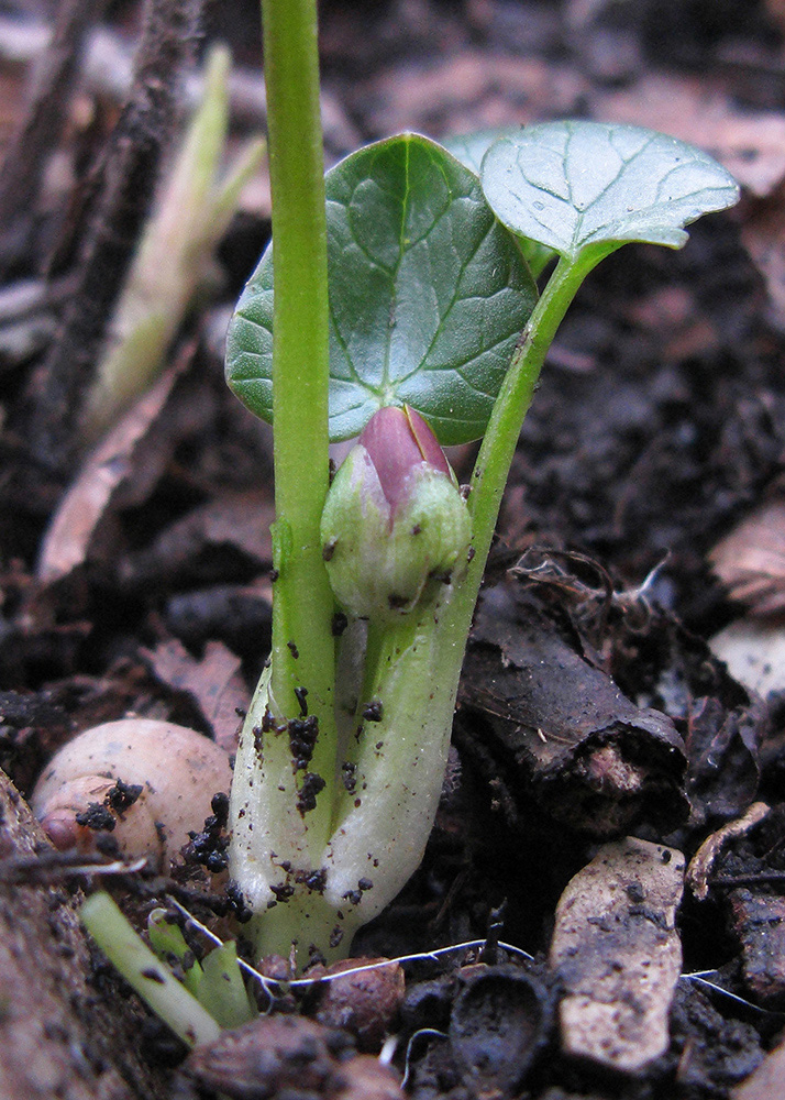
Any idea how wide the wood chip at (619, 954) is? I need it in millimetres. Roughly is fine. Just the number.
=> 8
Okay, and how long is the pale green bud sheath? I need it in millimetres. Roughly is fine. Just the number.
=> 13
Any idea how wide the white tuber is? I need it in millimetres. Roughly is fine. Just the number.
=> 14
Does the pale green bud sheath measure less than 20 millimeters from side to side?
=> Yep
Could you tell me the width of the kidney-shaped green leaf at (402, 295)? I need it in millimetres. Roughly is fine. Just the number.
=> 21
What is the length of the green seedling at (174, 251) at its widest or tallest, whichever is longer? I need it in millimetres. Roughly is fine. Just the number.
=> 42
How long is the wood chip at (619, 954) physically? I need it in millimetres. Roughly is fine. Just the number.
=> 14
What distance separates the kidney-shaped green leaf at (402, 295) from the camera? I need it in millimetres. Roughly is fine. Just the number.
=> 96
